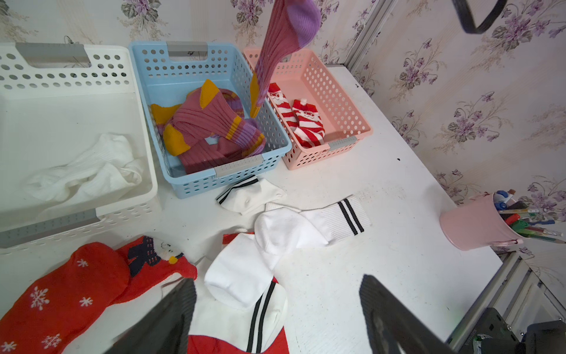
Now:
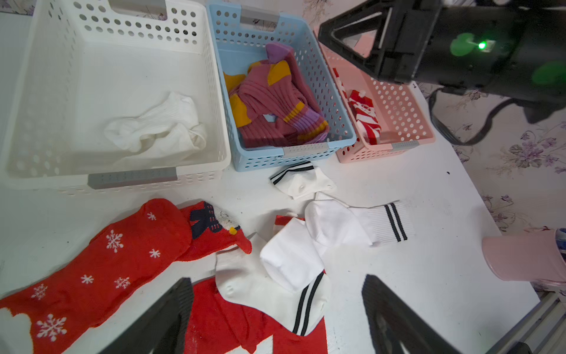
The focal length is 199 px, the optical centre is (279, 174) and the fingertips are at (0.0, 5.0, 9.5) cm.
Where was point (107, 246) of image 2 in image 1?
[31, 305]
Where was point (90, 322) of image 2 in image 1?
out of view
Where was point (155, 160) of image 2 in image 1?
[81, 204]
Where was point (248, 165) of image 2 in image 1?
[188, 190]
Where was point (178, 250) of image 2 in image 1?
[113, 292]
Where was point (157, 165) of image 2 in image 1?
[78, 210]
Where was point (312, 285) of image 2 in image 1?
[264, 298]
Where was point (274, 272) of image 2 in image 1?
[221, 293]
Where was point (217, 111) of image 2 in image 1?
[144, 145]
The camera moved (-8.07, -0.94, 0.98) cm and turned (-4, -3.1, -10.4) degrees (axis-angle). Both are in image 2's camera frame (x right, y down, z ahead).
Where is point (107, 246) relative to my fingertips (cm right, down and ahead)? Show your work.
Same point in image 1: (31, 305)
Lens distortion: small
Corrected for the turn = (31, 305) rotated by (4, 3.1, 10.4) degrees = (48, 238)
Disparity in x = 48 - 107 = -59 px
Pixels from centre = 48 - 279 = -231 px
Depth = (focal length * move right - pixels from centre * move ahead) / disparity = (199 * (-8.07) - (-231) * 0.98) / (-59) = (-1605.93 - (-226.38)) / (-59) = -1379.55 / (-59) = 23.4 cm
Right of the camera ~ -20.3 cm
Down from the camera ~ 8.0 cm
Offset = (right, down, depth) - fingertips = (-20.3, 8.0, 23.4) - (0.0, 5.0, 9.5) = (-20.3, 3.0, 13.9) cm
Between the fingers? no
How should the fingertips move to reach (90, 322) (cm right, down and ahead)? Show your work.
Same point in image 1: out of view, so can't triangulate
Depth by eye ~ 21.4 cm
Right of the camera ~ -20.4 cm
Down from the camera ~ 15.0 cm
Offset = (right, down, depth) - fingertips = (-20.4, 15.0, 21.4) - (0.0, 5.0, 9.5) = (-20.4, 10.0, 11.9) cm
Between the fingers? no
